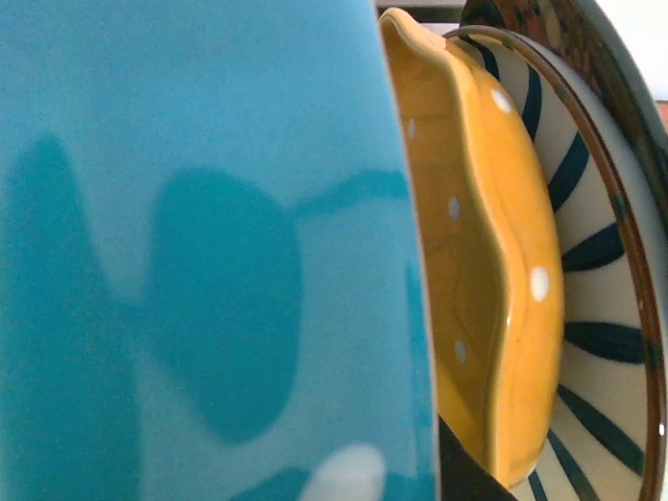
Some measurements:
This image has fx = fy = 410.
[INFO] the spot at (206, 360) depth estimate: 6.6 centimetres
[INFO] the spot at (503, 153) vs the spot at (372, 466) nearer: The spot at (372, 466)
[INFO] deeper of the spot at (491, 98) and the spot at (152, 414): The spot at (491, 98)
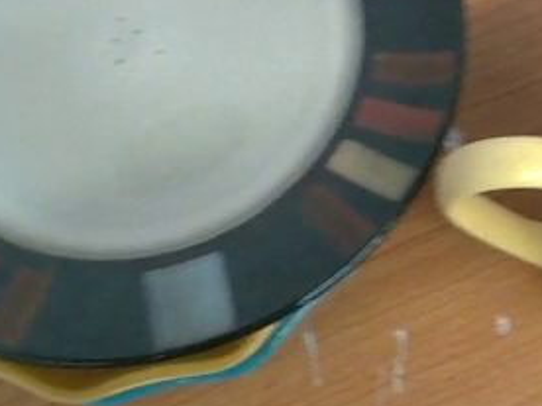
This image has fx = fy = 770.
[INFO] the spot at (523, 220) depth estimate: 25.2 centimetres
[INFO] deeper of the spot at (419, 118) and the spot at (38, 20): The spot at (38, 20)
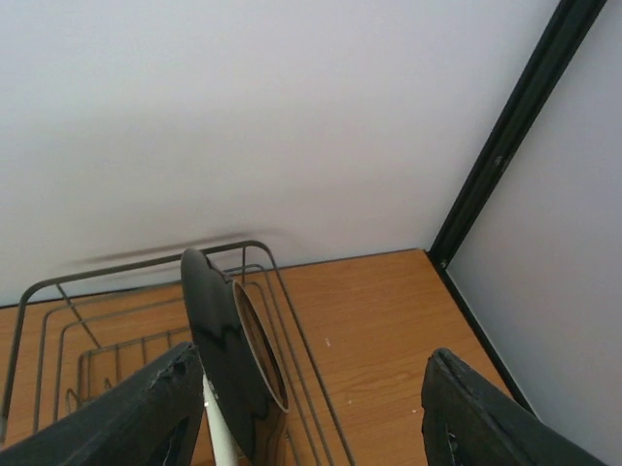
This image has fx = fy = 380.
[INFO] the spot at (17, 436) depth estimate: 38.8 centimetres
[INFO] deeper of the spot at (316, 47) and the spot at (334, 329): The spot at (334, 329)
